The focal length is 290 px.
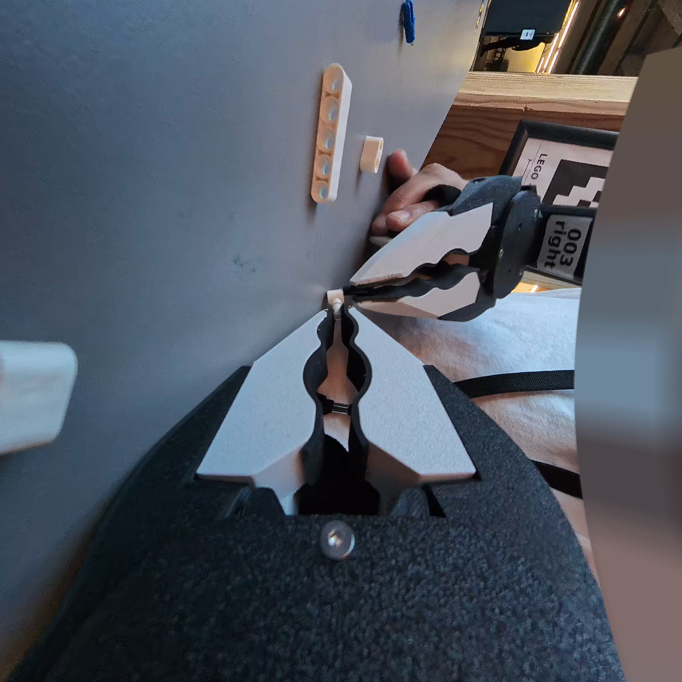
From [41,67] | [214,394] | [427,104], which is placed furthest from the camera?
[427,104]

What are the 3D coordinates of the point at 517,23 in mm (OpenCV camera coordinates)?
(2686, -4843, 4367)

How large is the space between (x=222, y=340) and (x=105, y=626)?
2.35 inches

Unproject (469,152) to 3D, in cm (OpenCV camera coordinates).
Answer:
(31.1, -45.7, 69.5)

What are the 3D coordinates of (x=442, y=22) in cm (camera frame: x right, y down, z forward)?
(7.4, -23.3, 20.9)

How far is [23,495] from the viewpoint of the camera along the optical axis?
0.156ft

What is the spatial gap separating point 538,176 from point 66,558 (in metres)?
0.72

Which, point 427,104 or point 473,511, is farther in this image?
point 427,104

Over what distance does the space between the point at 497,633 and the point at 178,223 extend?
3.47 inches

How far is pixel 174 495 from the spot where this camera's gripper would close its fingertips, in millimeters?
110

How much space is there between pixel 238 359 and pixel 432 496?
6.8 cm

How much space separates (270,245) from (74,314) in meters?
0.06

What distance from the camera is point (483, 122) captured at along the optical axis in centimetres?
64.0

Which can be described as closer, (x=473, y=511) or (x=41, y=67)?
(x=41, y=67)

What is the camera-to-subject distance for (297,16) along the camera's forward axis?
0.07 meters

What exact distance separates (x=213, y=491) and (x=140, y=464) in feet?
0.07

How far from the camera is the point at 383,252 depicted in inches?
5.84

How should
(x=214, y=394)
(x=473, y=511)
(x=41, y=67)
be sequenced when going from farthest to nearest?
(x=214, y=394) > (x=473, y=511) > (x=41, y=67)

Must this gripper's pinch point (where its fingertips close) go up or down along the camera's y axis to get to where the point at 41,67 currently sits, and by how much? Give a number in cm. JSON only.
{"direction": "up", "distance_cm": 2.0}

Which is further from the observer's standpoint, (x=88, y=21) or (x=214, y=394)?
(x=214, y=394)

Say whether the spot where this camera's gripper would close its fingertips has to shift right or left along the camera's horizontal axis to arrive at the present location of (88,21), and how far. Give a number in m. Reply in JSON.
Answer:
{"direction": "left", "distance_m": 0.034}

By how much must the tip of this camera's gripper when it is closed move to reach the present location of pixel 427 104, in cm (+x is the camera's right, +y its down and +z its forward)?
(7.4, -18.9, 9.4)

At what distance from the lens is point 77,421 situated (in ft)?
0.17

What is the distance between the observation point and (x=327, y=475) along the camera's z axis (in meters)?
0.17

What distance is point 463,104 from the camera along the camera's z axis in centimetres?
62.9

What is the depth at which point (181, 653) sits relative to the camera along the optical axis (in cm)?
3.8

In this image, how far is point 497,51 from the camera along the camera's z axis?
448.4 cm
